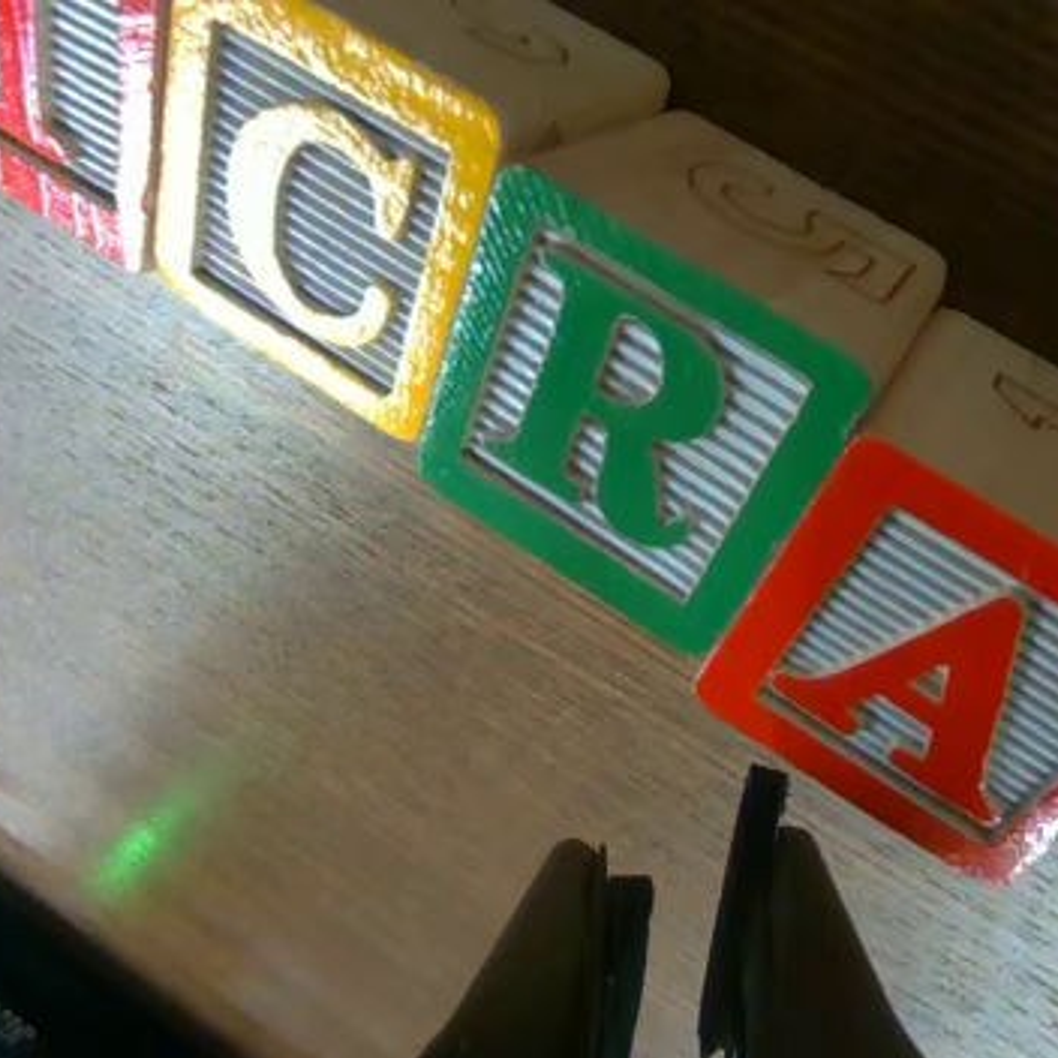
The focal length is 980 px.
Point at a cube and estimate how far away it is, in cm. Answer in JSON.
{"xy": [698, 305], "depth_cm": 6.7}
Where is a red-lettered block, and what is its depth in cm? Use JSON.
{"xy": [22, 70], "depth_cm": 8.2}
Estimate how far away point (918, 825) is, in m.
0.080
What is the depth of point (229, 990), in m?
0.238
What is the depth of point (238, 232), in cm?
8.1
